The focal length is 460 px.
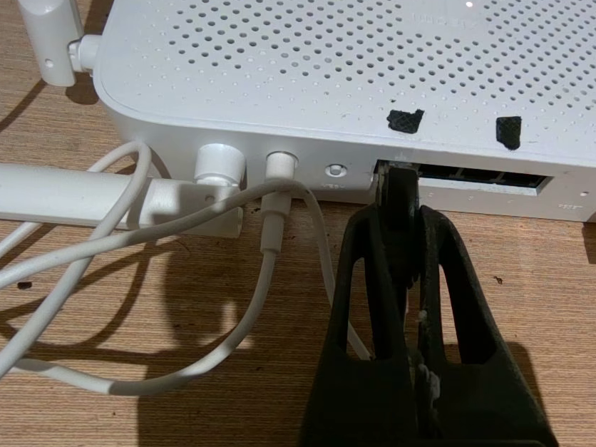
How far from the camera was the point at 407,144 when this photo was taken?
0.411 feet

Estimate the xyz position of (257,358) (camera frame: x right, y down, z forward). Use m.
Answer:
(-0.011, 0.038, 0.130)

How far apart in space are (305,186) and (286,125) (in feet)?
0.06

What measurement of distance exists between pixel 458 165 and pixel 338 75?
0.141 feet

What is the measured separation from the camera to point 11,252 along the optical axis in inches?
5.64

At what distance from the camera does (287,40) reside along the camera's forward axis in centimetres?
13.9

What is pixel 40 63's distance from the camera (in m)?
0.15

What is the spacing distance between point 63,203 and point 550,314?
5.67 inches

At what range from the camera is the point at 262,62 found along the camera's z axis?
0.13 meters

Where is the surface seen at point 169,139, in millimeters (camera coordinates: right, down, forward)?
(-34, -23, 131)

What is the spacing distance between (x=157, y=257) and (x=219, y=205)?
3.6 centimetres

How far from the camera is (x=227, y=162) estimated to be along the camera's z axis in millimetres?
130

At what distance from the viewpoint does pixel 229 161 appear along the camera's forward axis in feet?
0.43

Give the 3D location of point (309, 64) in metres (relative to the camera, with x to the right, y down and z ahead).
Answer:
(0.003, -0.045, 0.134)

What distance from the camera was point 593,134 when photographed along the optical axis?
0.13 m

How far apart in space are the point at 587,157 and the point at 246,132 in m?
0.10

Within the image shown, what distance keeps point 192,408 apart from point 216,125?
0.07 m

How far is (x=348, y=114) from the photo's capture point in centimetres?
12.7
